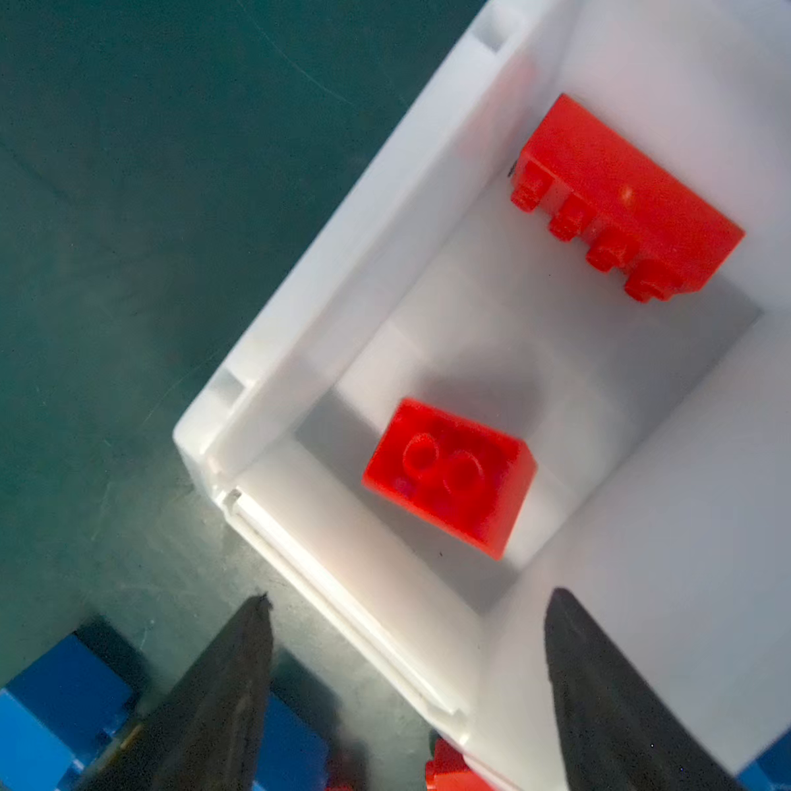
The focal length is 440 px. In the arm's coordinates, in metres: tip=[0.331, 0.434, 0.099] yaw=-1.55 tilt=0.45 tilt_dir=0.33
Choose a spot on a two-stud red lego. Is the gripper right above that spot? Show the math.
Two-stud red lego: at (447, 476)
Where the gripper would land: (423, 498)
Gap right in the image ≈ 0.010 m
Gap up in the image ≈ 0.020 m
Image right, in the arm's axes = (cos(yaw), sin(yaw)) = (cos(-1.55), sin(-1.55)) = (0.021, -1.000)
Image up, in the arm's axes = (-sin(yaw), cos(yaw)) = (1.000, 0.021)
Move = gap right * image right + gap up * image up = 0.010 * (0.021, -1.000) + 0.020 * (1.000, 0.021) = (0.020, -0.010) m
Target = tip + move = (0.331, 0.434) + (0.020, -0.010) = (0.351, 0.424) m
Length of the move = sqrt(0.020^2 + (-0.010)^2) = 0.022 m
Lined up (within 0.02 m)? 0.022 >= 0.02, so no
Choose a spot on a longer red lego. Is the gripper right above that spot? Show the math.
Longer red lego: at (625, 198)
Where the gripper would land: (423, 498)
Gap right in the image ≈ 0.061 m
Gap up in the image ≈ 0.096 m
Image right, in the arm's axes = (cos(yaw), sin(yaw)) = (cos(-1.55), sin(-1.55)) = (0.021, -1.000)
Image up, in the arm's axes = (-sin(yaw), cos(yaw)) = (1.000, 0.021)
Move = gap right * image right + gap up * image up = 0.061 * (0.021, -1.000) + 0.096 * (1.000, 0.021) = (0.097, -0.059) m
Target = tip + move = (0.331, 0.434) + (0.097, -0.059) = (0.428, 0.375) m
Length of the move = sqrt(0.097^2 + (-0.059)^2) = 0.114 m
Lined up (within 0.02 m)? 0.114 >= 0.02, so no
